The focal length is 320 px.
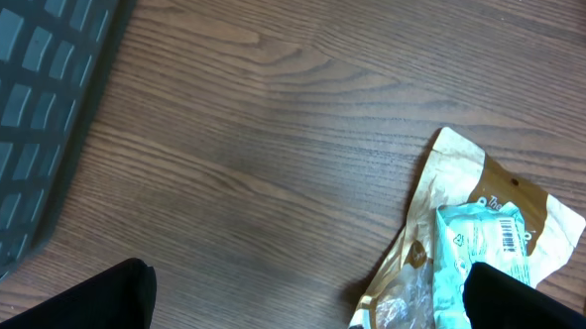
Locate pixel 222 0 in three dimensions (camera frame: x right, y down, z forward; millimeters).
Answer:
(-64, -149, 293)

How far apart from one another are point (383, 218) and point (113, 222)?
244 millimetres

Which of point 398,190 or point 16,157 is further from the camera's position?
point 398,190

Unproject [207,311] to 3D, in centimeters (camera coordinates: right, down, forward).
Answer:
(-7.7, 13.3, 29.2)

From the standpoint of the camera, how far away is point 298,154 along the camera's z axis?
0.288m

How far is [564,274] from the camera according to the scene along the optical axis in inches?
10.86

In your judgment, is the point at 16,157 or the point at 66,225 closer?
the point at 16,157

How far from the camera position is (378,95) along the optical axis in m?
0.285

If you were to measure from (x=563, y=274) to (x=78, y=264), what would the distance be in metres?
0.437

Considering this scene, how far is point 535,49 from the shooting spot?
279 millimetres

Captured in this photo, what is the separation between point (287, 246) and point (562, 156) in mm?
259

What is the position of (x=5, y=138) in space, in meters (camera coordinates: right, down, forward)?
(-0.173, -0.016, 0.198)

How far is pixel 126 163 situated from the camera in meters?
0.296

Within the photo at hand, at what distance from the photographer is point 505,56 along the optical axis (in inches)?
11.03

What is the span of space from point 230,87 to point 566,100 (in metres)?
0.301

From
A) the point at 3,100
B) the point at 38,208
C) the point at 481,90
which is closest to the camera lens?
the point at 3,100

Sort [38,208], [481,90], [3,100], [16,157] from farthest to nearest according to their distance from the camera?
[481,90] → [38,208] → [16,157] → [3,100]

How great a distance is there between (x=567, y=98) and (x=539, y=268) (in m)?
0.152

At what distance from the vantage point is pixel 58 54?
21.6 cm

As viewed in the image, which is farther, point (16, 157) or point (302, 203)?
point (302, 203)

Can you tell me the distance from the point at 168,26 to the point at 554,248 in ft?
1.280

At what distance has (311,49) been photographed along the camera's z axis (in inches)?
11.36

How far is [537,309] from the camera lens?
0.214 feet
